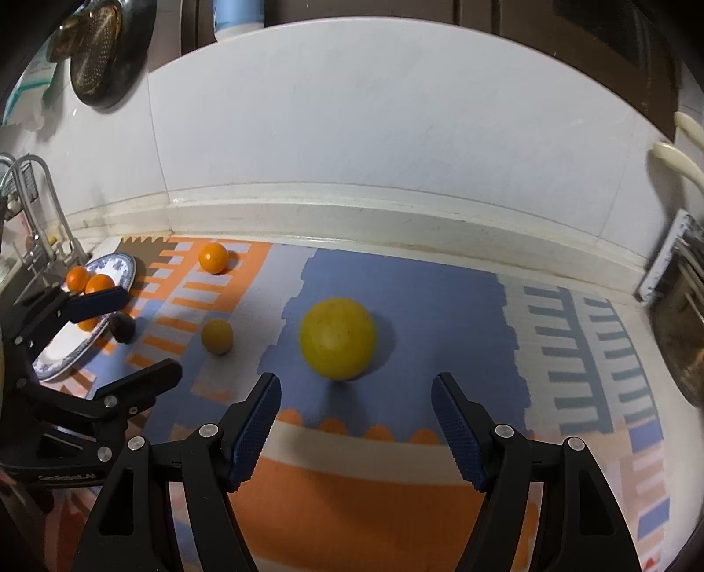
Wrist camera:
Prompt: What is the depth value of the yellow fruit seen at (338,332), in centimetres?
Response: 15.0

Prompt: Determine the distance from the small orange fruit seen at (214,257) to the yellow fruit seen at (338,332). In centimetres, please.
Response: 16.7

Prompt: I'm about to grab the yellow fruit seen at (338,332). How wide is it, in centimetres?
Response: 4.6

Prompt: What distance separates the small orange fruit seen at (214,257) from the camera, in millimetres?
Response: 236

